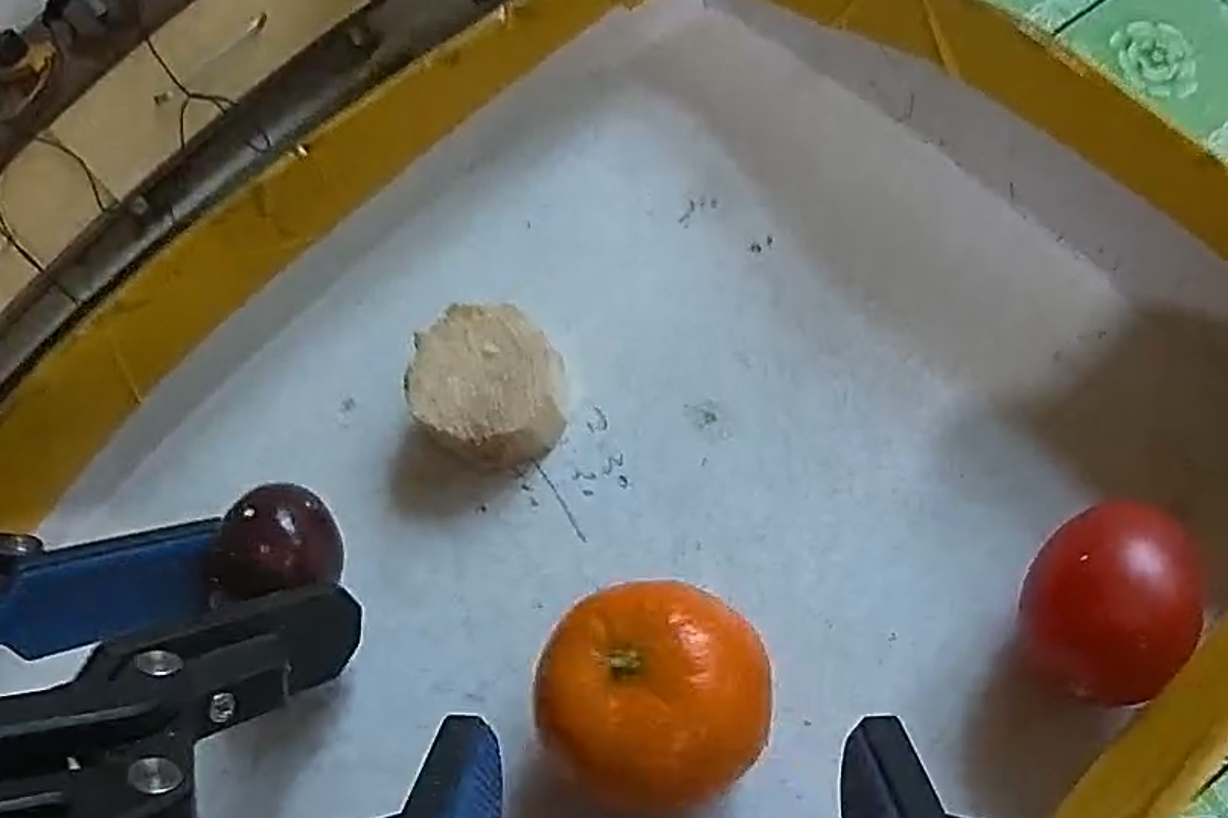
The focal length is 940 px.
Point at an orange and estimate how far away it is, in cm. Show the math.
Position in the image: (651, 678)
Edges: (535, 696), (770, 696)
Size in the image = 770 - 535 = 235 px
Real size ~ 3.4 cm
Depth = focal length * real size / size in the image = 940 * 3.4 / 235 = 13.6 cm
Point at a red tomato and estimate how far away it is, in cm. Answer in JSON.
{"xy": [1108, 596], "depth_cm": 12.4}
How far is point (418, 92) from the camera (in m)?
0.184
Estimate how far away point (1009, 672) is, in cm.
14.7
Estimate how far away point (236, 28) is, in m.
1.323
